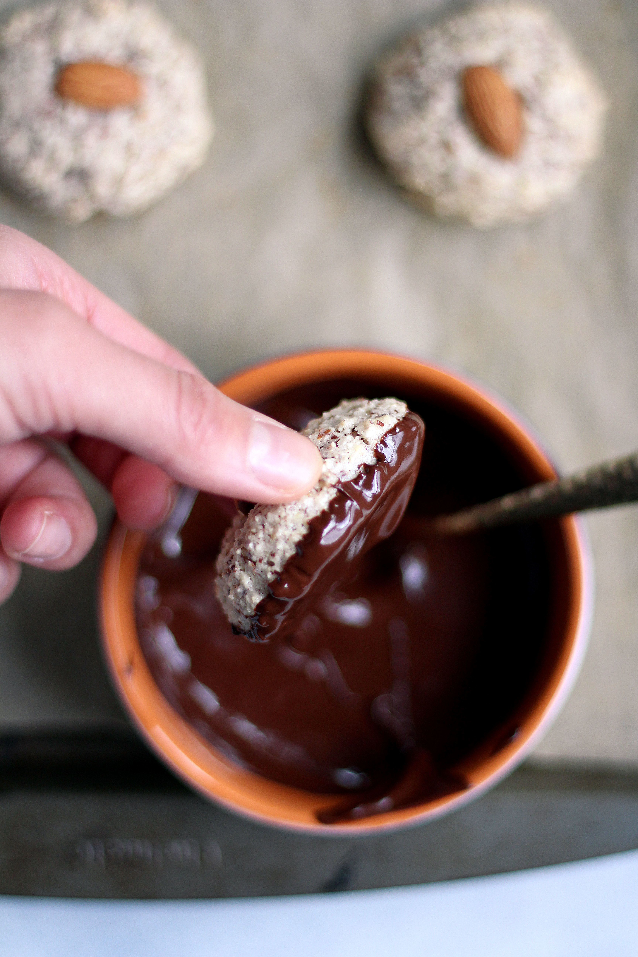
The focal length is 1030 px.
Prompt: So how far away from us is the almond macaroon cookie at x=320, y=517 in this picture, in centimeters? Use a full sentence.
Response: The range from the camera to the almond macaroon cookie at x=320, y=517 is 16.3 cm.

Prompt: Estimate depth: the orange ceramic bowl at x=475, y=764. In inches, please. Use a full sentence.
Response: The estimated depth of the orange ceramic bowl at x=475, y=764 from the camera is 8.1 in.

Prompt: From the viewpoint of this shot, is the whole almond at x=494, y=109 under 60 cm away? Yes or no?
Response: yes

